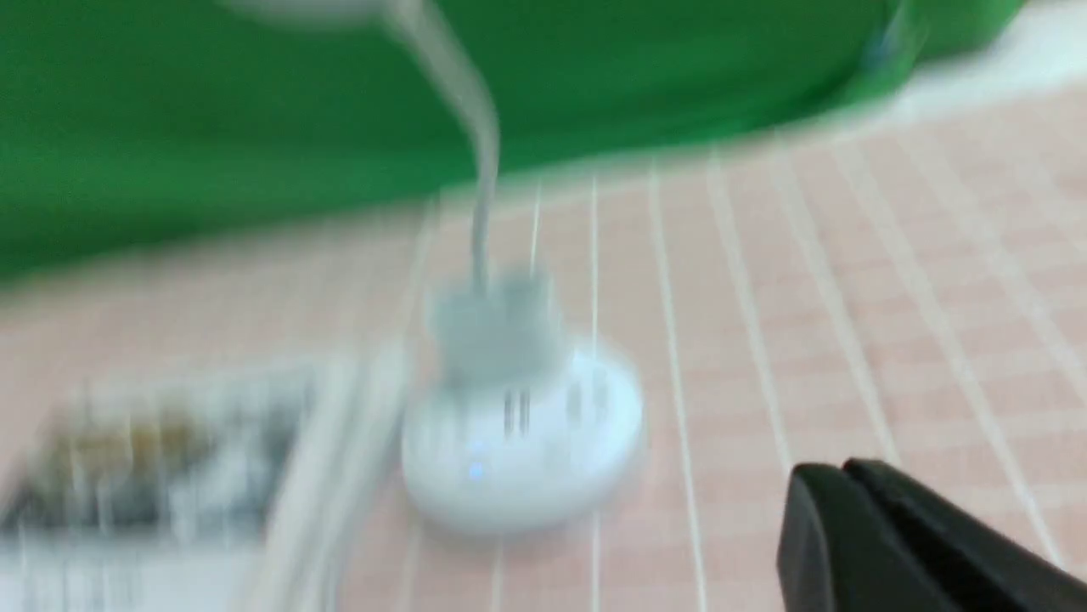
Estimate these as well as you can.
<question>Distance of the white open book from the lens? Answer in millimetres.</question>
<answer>377</answer>
